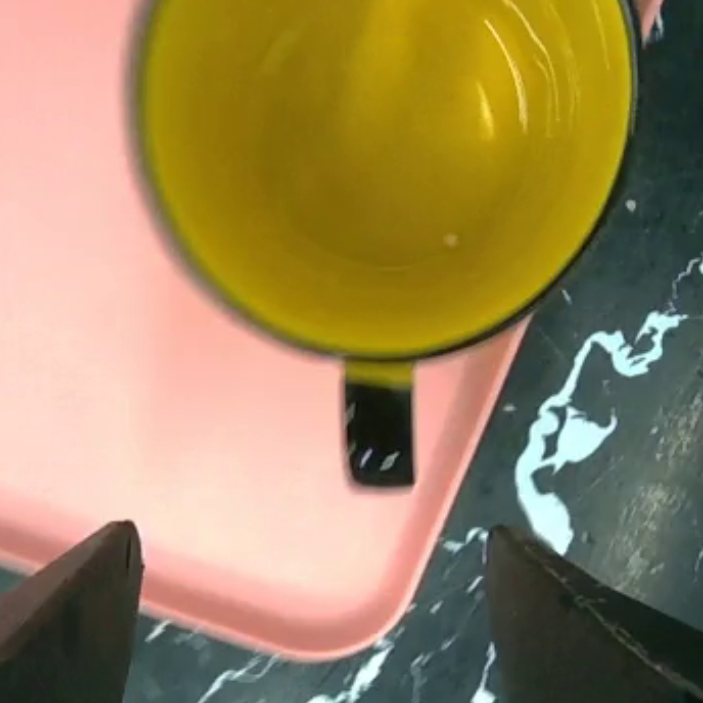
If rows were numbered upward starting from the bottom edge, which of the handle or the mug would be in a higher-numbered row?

The mug.

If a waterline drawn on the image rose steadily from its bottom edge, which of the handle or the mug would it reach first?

The handle.

